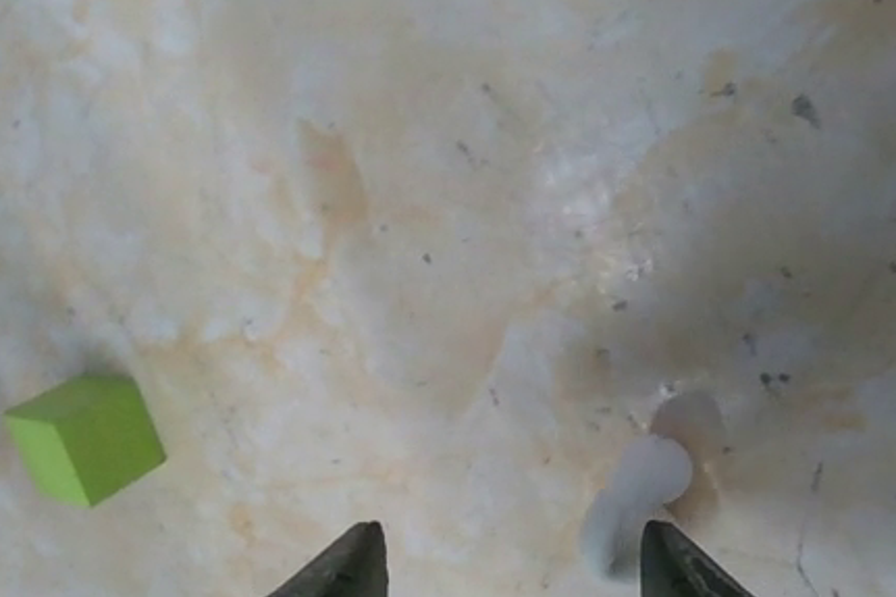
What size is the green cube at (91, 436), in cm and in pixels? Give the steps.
True span ≈ 3.4 cm
Edges: (28, 469), (147, 409)
Span in pixels = √((147 - 28)² + (469 - 409)²) = 133 px
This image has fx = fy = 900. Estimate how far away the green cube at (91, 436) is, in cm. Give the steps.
Distance from the camera = focal length × true span / span in pixels = 900 × 3.4 / 133 = 23.0 cm
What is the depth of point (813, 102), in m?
0.12
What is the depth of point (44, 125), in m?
0.21
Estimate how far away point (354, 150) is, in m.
0.16
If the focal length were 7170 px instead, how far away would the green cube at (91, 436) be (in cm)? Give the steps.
Distance from the camera = focal length × true span / span in pixels = 7170 × 3.4 / 133 = 183.3 cm
